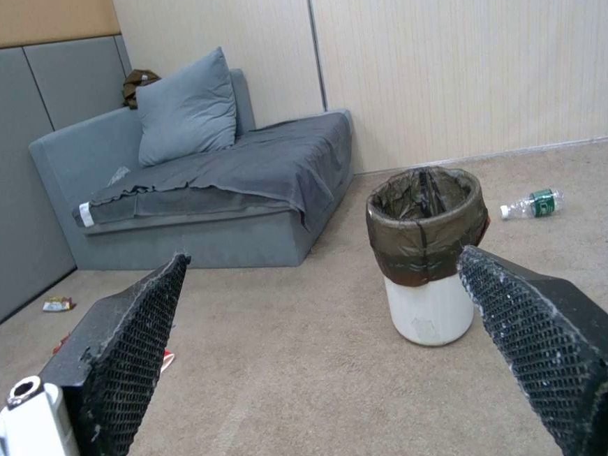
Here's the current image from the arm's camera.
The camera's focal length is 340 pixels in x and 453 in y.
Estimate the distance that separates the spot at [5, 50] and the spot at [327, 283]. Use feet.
5.7 feet
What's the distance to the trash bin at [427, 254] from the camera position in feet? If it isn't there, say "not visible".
2.4 feet
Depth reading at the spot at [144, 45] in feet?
7.0 feet
